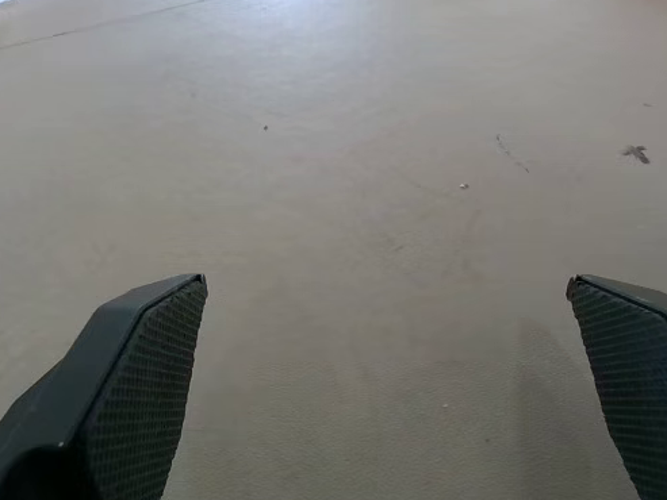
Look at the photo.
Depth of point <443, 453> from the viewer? 103 mm
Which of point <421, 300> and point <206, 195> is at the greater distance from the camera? Point <206, 195>
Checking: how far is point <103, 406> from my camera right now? 61 mm
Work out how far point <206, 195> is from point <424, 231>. 68 mm
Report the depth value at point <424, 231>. 147 mm
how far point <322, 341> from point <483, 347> 36 mm
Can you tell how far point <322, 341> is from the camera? 123 mm
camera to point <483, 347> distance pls 118 mm
